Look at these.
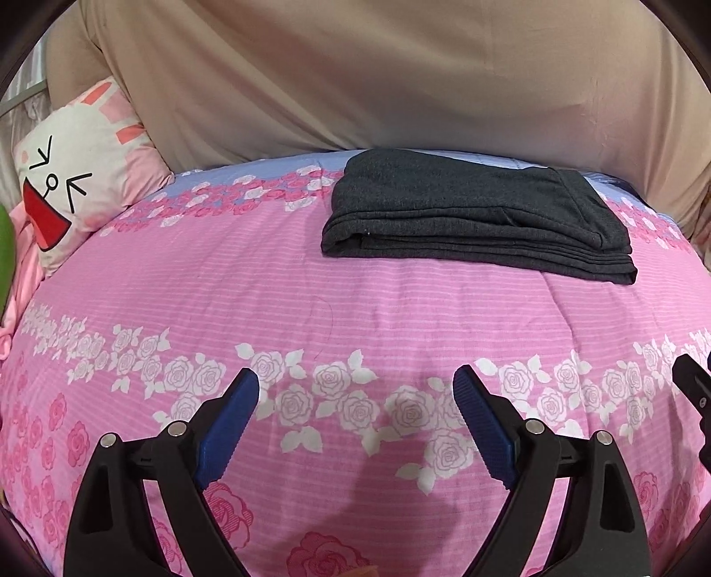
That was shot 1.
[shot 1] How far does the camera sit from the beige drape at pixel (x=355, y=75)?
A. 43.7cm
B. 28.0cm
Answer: B
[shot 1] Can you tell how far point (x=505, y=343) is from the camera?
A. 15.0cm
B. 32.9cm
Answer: A
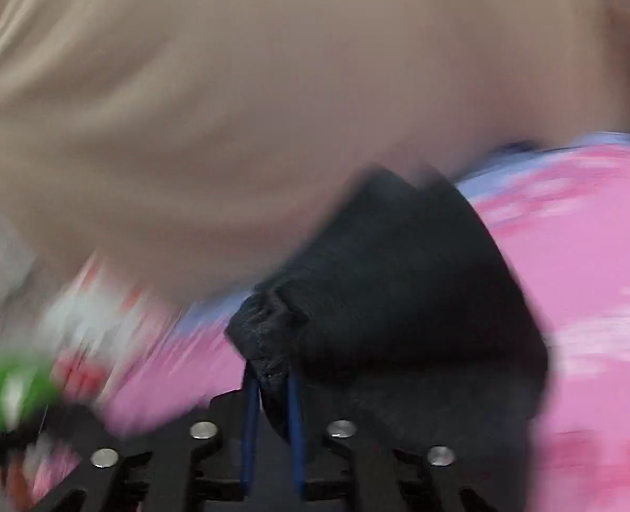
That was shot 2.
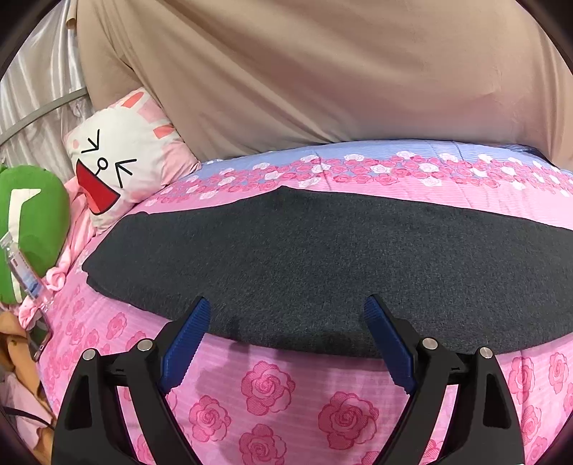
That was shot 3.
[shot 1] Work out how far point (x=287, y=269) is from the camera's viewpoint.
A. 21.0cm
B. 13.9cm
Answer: A
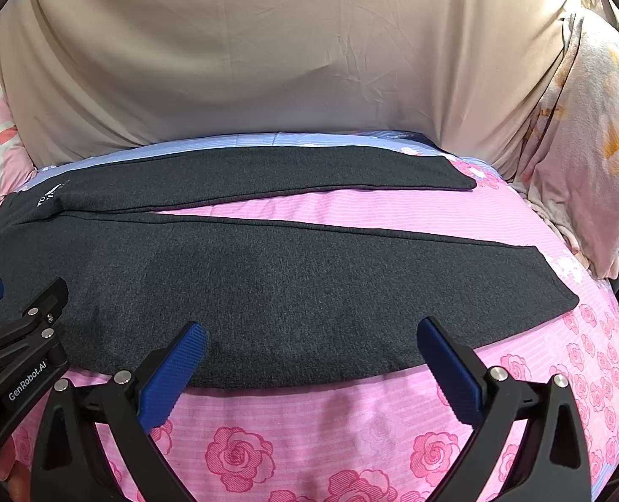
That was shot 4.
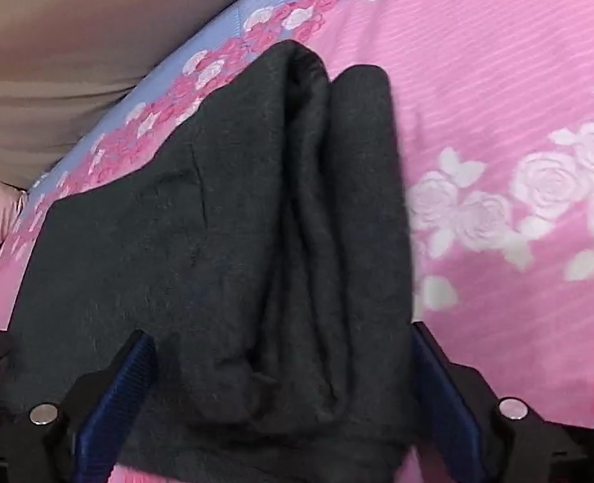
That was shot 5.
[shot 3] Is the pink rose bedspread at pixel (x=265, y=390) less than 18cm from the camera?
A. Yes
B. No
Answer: A
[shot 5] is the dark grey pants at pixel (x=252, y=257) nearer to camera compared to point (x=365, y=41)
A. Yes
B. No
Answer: A
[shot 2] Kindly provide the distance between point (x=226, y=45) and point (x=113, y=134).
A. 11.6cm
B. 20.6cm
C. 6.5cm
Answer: B
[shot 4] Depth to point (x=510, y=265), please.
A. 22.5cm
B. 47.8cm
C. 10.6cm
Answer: A
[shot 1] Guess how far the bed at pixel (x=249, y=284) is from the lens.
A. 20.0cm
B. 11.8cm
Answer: A
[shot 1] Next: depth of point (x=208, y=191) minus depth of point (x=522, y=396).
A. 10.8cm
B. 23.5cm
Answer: B
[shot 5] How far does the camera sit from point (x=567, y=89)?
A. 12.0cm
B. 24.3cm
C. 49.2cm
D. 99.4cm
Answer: A
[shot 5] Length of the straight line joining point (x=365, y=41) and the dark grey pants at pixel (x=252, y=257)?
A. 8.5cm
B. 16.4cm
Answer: B
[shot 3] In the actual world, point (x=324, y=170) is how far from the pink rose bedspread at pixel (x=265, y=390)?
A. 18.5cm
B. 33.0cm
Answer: B
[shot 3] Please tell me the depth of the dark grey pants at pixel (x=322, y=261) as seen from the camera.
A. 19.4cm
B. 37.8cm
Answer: A
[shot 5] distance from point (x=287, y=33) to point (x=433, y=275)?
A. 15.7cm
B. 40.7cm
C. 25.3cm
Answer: C
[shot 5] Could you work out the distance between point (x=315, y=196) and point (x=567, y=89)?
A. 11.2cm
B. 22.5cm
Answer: A
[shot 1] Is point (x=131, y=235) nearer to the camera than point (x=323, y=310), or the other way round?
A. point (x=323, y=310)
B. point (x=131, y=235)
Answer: A
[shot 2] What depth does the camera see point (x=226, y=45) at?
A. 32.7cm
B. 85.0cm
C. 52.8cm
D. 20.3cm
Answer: A
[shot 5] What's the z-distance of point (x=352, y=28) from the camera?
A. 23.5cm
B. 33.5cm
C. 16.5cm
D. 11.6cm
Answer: A
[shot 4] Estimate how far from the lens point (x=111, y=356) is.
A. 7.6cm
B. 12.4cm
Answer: B
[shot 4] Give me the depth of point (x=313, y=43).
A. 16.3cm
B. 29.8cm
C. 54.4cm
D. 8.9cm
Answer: B
